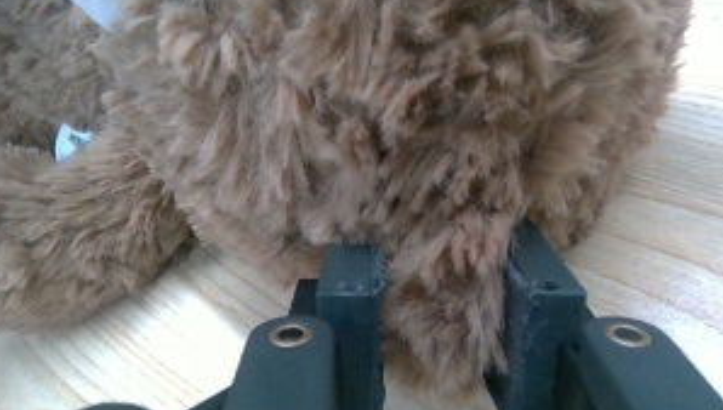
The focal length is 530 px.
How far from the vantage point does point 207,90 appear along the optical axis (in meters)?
0.087

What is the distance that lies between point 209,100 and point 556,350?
0.218 ft

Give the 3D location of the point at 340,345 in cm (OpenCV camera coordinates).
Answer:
(-0.3, 2.1, 7.6)

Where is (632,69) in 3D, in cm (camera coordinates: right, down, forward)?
(4.2, -2.1, 8.0)

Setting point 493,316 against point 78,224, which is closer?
point 493,316

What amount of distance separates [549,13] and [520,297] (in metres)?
0.041

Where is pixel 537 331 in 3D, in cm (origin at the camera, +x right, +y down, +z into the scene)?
(2.5, 1.8, 7.3)

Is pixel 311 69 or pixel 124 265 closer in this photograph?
pixel 311 69

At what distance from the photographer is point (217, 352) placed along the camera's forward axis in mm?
151

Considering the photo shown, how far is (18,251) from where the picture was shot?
0.508 feet

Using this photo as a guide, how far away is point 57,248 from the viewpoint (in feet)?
0.524

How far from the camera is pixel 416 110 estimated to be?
0.077 meters

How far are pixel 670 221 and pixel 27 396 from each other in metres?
0.196

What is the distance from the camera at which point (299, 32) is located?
7.8cm

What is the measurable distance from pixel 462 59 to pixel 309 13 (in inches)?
0.90

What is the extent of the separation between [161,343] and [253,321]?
0.109 ft

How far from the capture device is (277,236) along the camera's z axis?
0.303 ft

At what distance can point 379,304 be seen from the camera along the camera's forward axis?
0.254 feet

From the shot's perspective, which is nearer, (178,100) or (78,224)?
(178,100)

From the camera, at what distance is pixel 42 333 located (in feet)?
0.615

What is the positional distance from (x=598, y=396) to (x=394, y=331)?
0.033 metres
